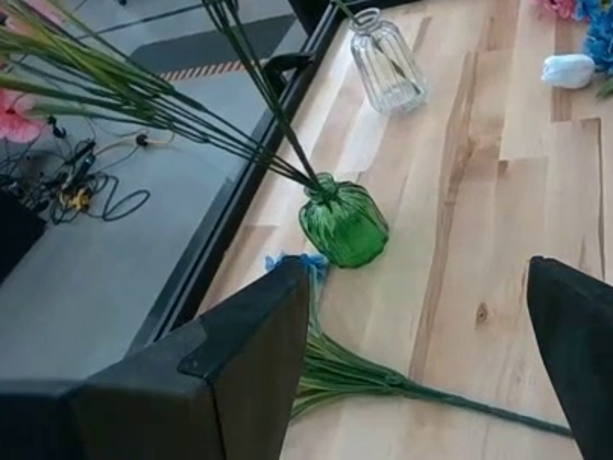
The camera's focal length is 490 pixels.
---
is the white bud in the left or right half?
right
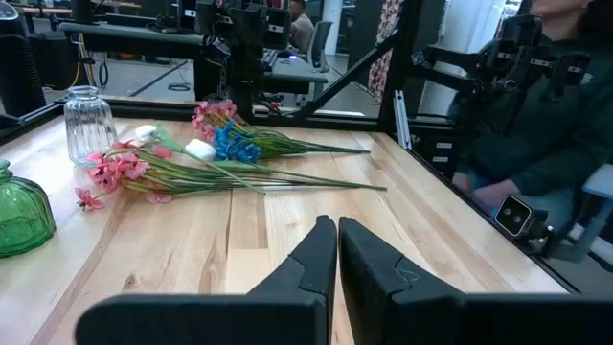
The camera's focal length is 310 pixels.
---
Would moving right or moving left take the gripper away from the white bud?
right
